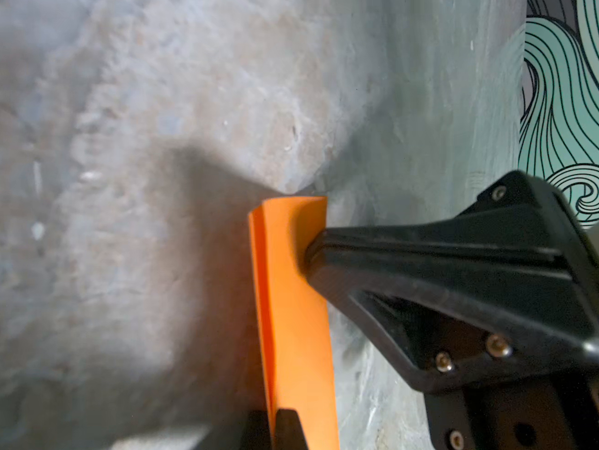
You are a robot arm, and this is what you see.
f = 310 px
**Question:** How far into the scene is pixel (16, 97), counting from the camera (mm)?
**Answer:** 52 millimetres

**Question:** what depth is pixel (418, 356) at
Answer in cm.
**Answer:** 12 centimetres

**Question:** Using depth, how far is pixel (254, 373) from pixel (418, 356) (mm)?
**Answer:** 62 millimetres

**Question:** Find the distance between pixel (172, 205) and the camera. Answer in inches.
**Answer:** 3 inches

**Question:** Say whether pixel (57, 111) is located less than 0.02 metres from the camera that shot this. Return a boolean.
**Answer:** false

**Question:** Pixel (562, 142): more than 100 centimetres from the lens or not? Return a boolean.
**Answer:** false

